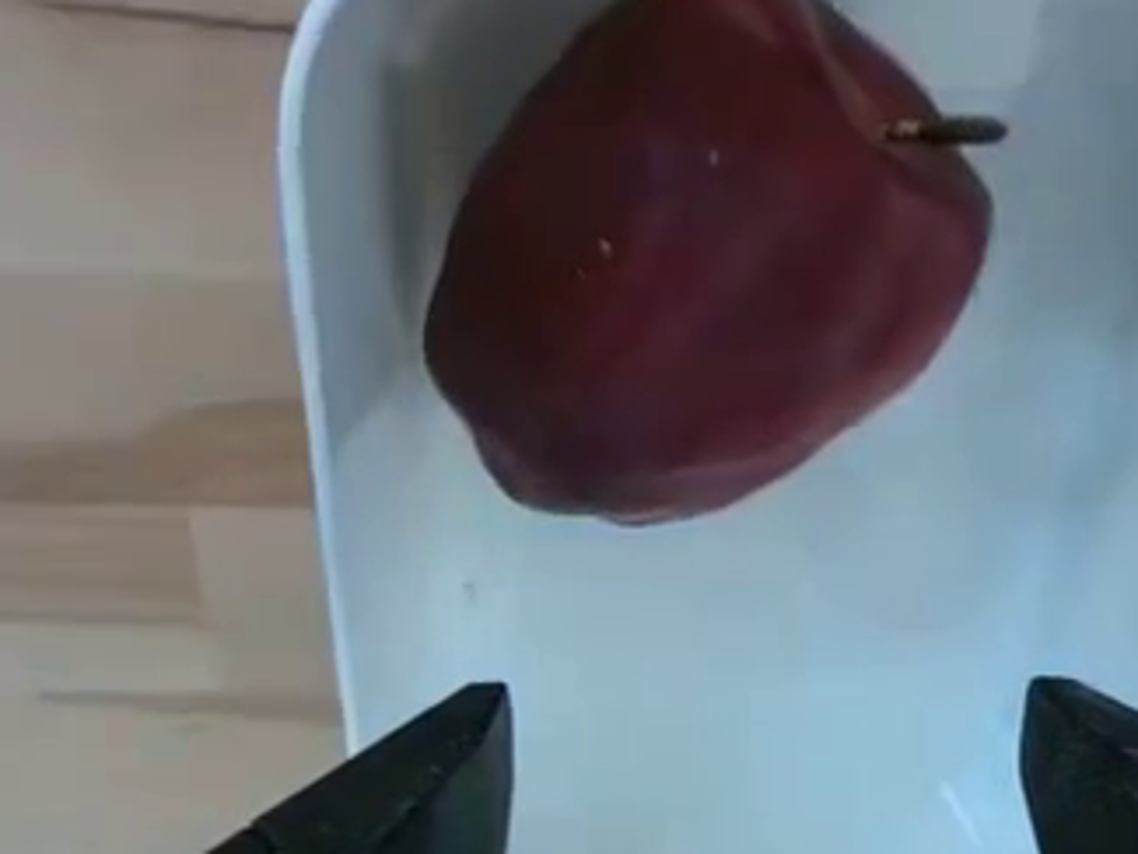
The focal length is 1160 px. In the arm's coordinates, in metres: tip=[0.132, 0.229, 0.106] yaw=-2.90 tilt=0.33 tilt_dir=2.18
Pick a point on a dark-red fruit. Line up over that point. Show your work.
Dark-red fruit: at (702, 236)
Going straight down, the gripper lands at: (677, 265)
Offset right in the image ≈ -0.003 m
Offset up in the image ≈ 0.029 m
Image right, in the arm's axes = (cos(yaw), sin(yaw)) = (cos(-2.90), sin(-2.90)) = (-0.971, -0.239)
Image up, in the arm's axes = (-sin(yaw), cos(yaw)) = (0.239, -0.971)
Move = offset right · image right + offset up · image up = -0.003 · (-0.971, -0.239) + 0.029 · (0.239, -0.971) = (0.010, -0.027) m
Target = tip + move = (0.132, 0.229) + (0.010, -0.027) = (0.142, 0.202) m
Length of the move = √(0.010² + (-0.027)²) = 0.029 m
Lined up to begin with (within 0.02 m)? 0.029 ≥ 0.02, so no
